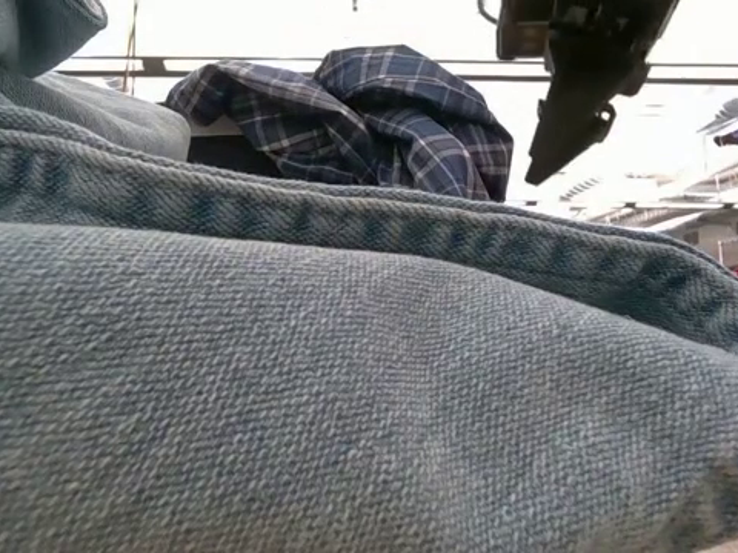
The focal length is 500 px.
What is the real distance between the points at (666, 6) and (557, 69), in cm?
6.7
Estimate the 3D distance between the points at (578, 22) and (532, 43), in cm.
4.5
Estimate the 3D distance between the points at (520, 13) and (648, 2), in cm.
10.8
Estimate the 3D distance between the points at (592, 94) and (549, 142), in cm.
3.8
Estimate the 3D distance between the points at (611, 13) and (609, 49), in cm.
2.6
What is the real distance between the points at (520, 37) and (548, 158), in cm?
9.7
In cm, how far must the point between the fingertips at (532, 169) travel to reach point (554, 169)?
3.2
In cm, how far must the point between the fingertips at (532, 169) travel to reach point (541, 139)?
3.4
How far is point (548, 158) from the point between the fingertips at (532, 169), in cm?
3.4
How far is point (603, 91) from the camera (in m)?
0.326
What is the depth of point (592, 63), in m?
0.330
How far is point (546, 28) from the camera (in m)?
0.375
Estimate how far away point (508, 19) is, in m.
0.376
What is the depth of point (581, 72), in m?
0.338
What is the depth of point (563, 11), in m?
0.314
